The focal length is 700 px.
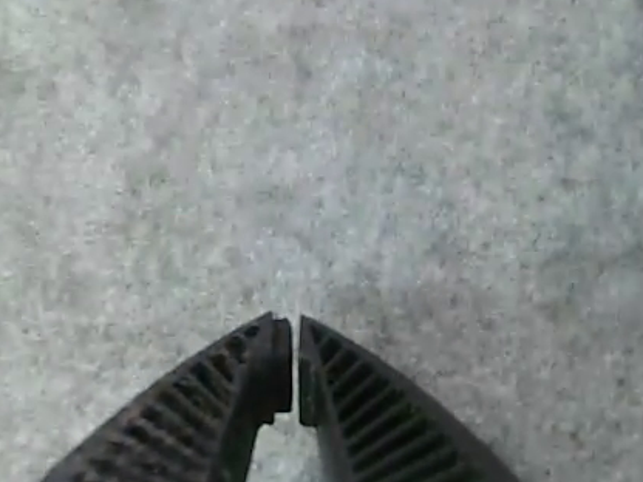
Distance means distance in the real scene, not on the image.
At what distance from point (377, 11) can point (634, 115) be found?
53 mm

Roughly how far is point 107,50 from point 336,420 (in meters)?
0.09

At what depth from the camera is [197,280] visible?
0.14 meters

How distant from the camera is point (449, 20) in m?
0.14

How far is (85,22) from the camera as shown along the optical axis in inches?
5.75

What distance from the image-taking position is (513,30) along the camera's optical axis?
135 millimetres

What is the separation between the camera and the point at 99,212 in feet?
0.47

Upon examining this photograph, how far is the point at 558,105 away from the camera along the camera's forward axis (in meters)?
0.13

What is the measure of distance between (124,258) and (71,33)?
0.158 feet

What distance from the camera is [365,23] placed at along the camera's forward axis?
0.14 meters

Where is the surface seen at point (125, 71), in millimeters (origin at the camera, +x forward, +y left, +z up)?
(144, 40, 34)

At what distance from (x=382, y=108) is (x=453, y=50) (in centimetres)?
1.8

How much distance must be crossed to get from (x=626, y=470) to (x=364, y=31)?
0.314ft

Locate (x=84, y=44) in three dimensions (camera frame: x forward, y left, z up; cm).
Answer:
(14.6, 4.9, 4.0)

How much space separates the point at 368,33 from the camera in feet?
0.45

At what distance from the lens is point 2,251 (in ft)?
0.47

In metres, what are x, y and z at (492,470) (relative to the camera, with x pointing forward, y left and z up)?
(0.088, -0.021, -0.029)

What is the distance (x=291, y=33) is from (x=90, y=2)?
0.04m
